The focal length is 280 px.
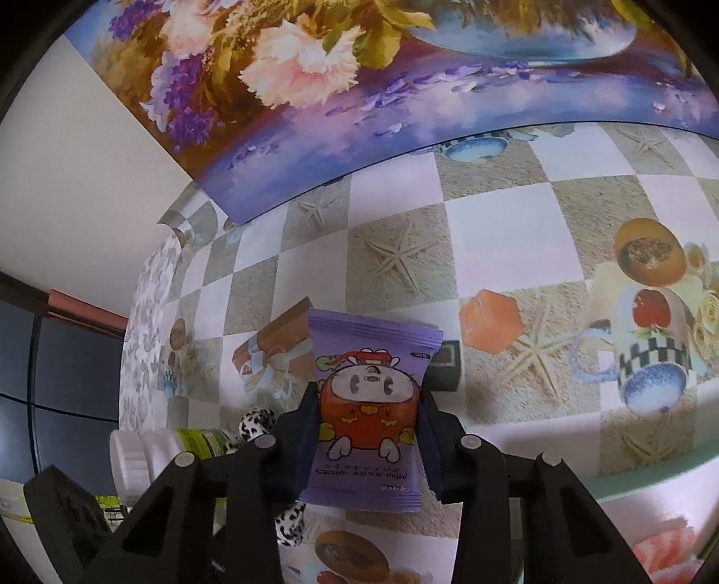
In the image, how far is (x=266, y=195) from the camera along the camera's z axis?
21.9 cm

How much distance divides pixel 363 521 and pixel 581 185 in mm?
226

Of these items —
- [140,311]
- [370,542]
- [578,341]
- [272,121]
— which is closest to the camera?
[578,341]

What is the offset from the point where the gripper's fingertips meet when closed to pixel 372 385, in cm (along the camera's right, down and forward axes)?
(0.2, -1.0, -2.4)

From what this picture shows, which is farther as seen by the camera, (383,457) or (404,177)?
(404,177)

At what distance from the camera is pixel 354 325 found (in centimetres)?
11.7

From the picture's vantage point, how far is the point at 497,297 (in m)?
0.122

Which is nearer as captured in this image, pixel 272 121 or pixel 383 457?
pixel 383 457

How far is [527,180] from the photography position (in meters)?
0.124

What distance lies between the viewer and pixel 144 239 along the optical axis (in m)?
0.435

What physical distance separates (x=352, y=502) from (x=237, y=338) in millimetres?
168

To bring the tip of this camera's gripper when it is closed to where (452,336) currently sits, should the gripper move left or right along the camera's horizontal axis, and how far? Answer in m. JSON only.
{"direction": "right", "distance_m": 0.042}

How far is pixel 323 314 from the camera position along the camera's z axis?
0.386 feet

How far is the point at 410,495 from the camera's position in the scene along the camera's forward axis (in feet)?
0.300

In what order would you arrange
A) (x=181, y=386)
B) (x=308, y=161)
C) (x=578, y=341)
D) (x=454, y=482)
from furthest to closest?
(x=181, y=386), (x=308, y=161), (x=578, y=341), (x=454, y=482)

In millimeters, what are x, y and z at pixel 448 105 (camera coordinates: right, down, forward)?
(54, -135, 133)

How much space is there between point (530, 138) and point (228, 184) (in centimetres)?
24.6

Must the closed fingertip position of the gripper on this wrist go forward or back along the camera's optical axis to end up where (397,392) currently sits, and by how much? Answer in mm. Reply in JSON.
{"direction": "back", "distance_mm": 25}

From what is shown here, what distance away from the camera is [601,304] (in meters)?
0.093

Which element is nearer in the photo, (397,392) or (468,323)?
(397,392)

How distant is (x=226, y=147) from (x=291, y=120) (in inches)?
2.55

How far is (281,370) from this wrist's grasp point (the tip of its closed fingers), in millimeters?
76

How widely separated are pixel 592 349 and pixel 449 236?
9.5 centimetres

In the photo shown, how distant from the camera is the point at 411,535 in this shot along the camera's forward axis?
109mm

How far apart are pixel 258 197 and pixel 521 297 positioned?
22.5 centimetres

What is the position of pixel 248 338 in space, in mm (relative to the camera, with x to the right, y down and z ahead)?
(-91, 17, 205)

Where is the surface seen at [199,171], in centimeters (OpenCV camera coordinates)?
(-15.2, -13.4, 19.7)
